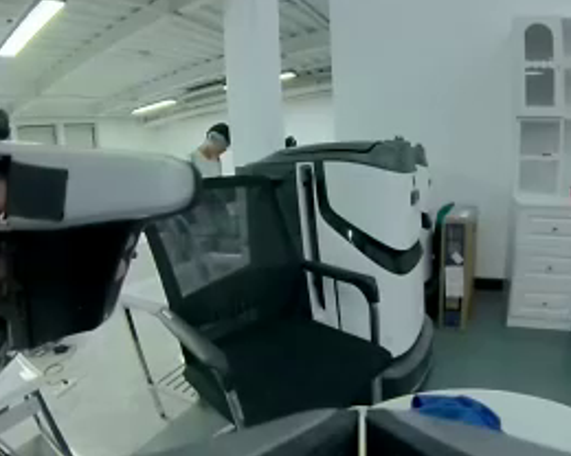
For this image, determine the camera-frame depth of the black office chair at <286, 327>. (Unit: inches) Maybe 44.7 inches.
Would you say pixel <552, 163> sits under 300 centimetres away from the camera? Yes
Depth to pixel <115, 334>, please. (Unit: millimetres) Maybe 2656 millimetres.
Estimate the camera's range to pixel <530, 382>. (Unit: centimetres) Maybe 113.1 centimetres.
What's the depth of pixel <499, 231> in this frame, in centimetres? Somewhere near 198.4 centimetres.
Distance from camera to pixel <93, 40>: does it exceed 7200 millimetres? No
